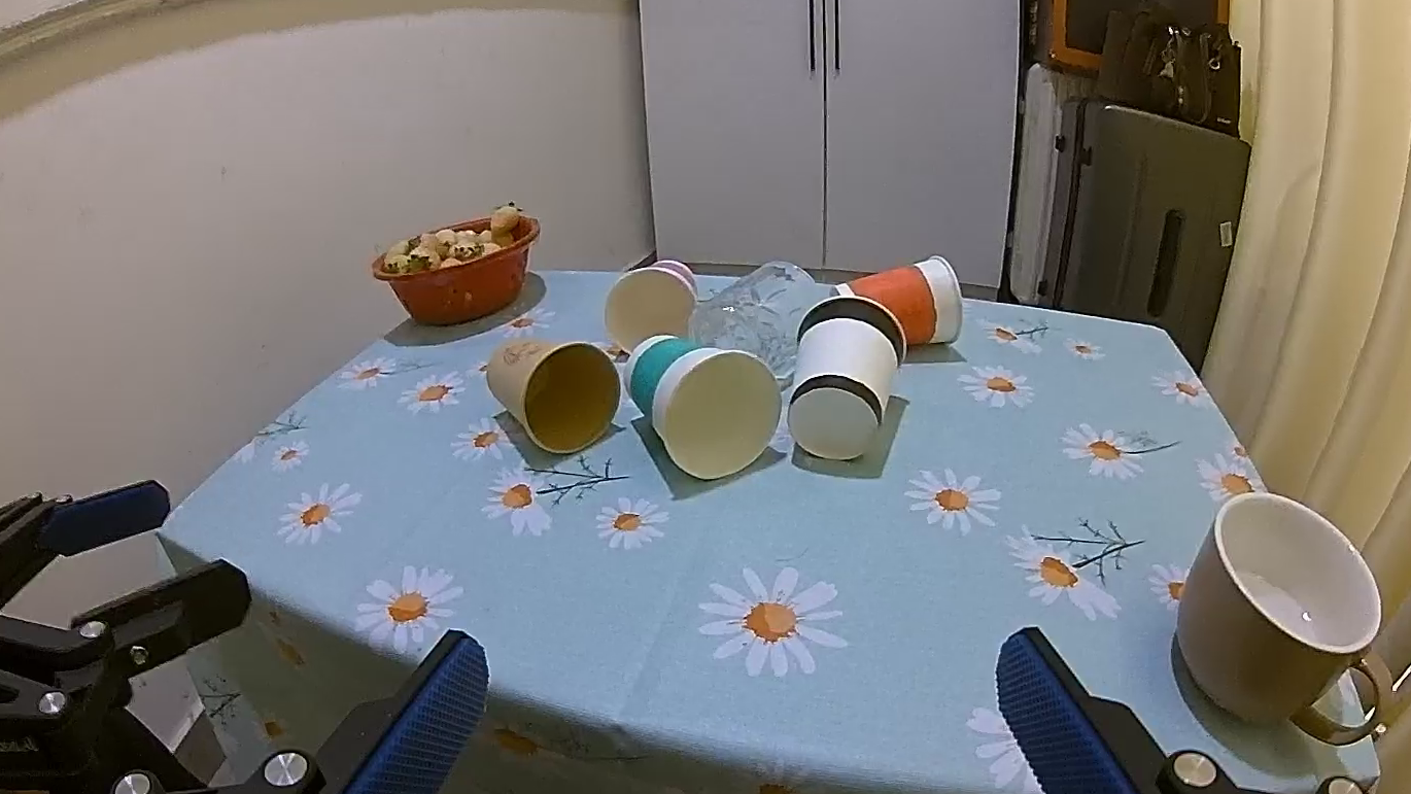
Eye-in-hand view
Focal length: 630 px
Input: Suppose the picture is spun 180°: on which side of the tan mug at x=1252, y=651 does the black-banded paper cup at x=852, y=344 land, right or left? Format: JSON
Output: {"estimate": "right"}
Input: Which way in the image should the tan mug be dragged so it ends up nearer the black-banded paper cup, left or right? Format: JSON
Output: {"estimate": "left"}
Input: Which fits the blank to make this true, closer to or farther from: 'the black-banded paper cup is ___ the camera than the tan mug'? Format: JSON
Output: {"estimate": "farther from"}
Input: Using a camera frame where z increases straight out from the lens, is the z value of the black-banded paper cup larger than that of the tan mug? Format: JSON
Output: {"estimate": "yes"}
